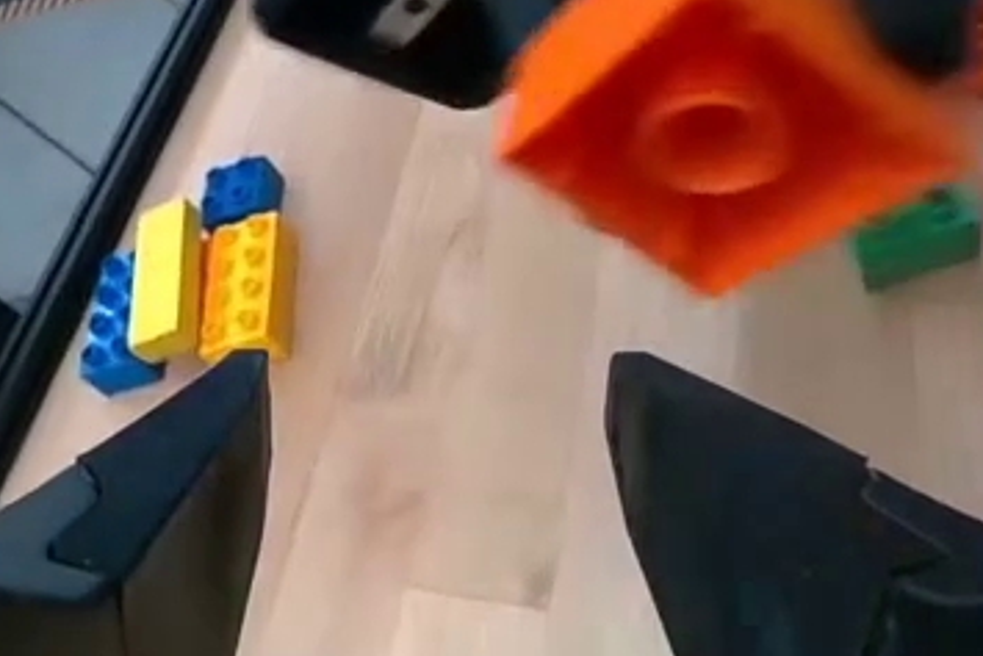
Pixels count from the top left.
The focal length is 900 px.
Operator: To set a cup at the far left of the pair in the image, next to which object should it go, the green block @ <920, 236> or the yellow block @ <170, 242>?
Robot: The yellow block
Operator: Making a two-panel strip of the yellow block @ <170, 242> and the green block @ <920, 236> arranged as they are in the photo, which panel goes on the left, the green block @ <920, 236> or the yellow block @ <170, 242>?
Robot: The yellow block
